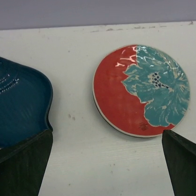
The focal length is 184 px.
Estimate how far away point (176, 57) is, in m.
0.462
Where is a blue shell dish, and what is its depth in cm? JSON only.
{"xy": [4, 101], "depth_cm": 34.4}
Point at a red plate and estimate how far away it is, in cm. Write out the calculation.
Location: (117, 92)
Endpoints: (93, 91), (189, 91)
Apparent size = 189 - 93 = 96 px
Real size ≈ 21.0 cm
Distance = focal length × real size / apparent size = 184 × 21.0 / 96 = 40.2 cm
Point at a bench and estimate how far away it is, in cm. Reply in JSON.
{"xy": [75, 154], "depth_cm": 36.8}
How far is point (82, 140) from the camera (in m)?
0.377
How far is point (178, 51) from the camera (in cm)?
46.8
